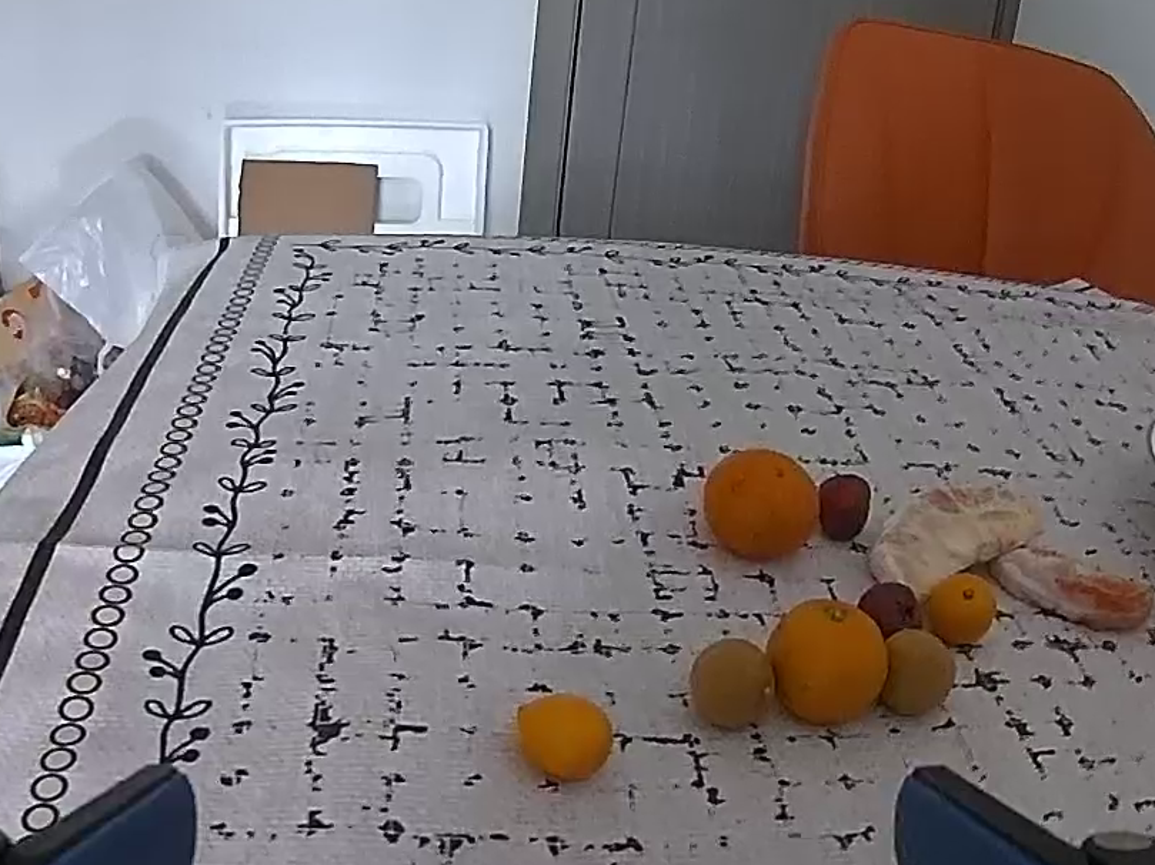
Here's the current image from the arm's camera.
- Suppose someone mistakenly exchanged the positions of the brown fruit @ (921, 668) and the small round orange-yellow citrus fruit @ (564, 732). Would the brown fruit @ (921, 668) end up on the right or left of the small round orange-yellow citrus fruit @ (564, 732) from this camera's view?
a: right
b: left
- b
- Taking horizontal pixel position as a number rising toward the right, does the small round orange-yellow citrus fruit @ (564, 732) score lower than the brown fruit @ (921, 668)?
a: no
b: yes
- b
